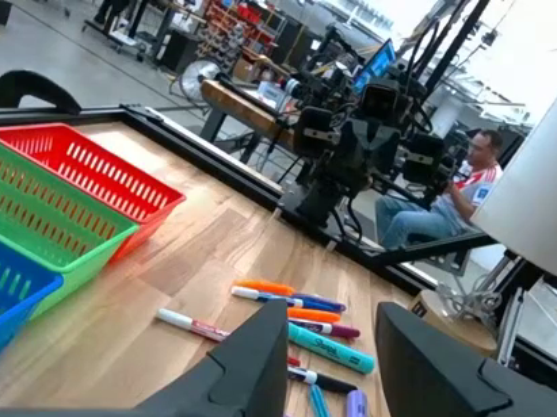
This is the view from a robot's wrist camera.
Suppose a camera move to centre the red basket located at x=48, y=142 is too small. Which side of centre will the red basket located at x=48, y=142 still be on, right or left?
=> left
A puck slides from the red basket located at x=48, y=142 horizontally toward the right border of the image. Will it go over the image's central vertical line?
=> yes
